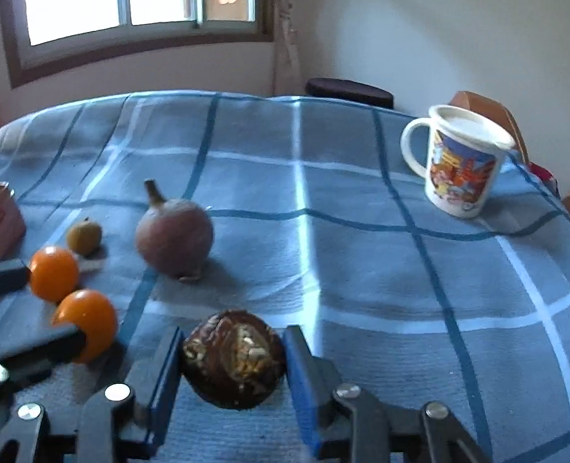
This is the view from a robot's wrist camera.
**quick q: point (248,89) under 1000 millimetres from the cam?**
nope

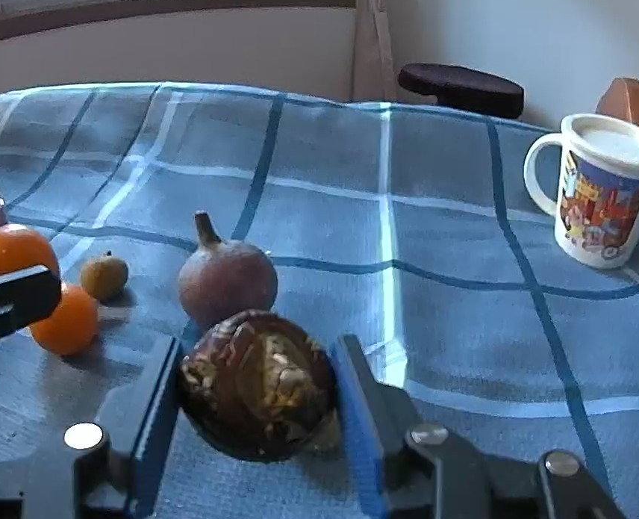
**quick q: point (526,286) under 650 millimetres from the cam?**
yep

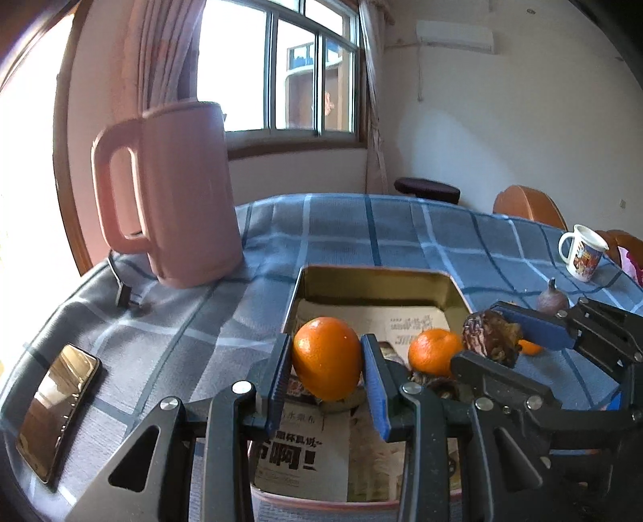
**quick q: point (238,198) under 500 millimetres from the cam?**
nope

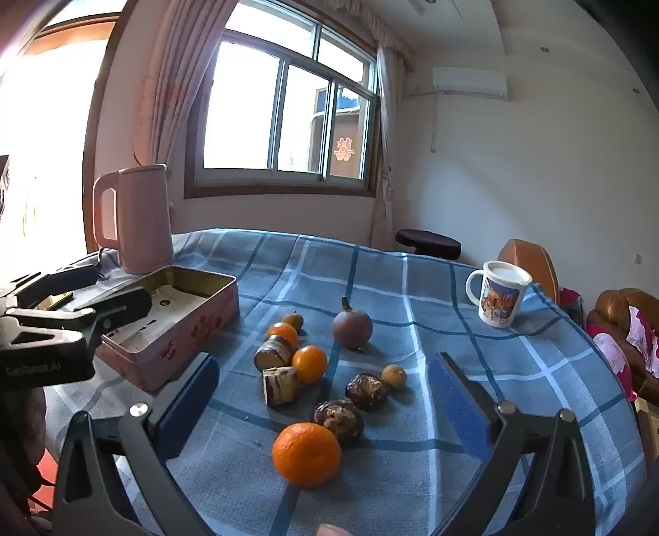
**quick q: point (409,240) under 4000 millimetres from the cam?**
yep

